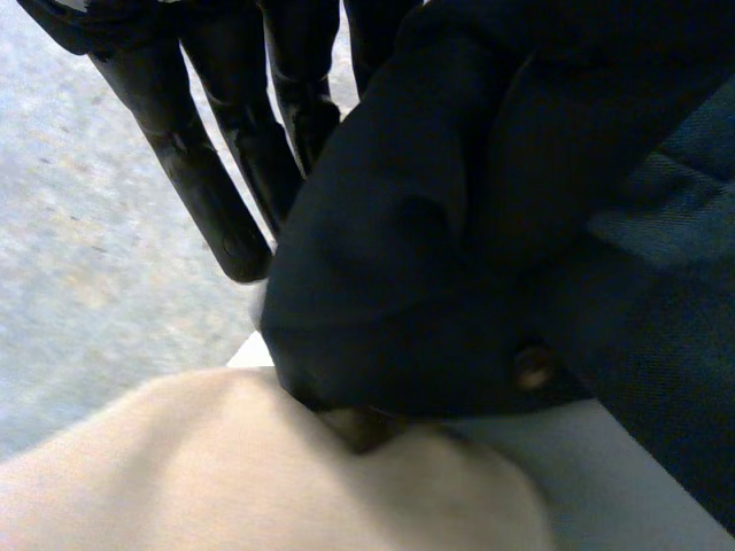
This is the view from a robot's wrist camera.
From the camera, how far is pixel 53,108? 403 mm
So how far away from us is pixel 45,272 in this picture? 419 mm
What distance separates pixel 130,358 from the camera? 455 mm
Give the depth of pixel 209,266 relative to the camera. 471 mm
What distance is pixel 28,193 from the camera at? 405 mm
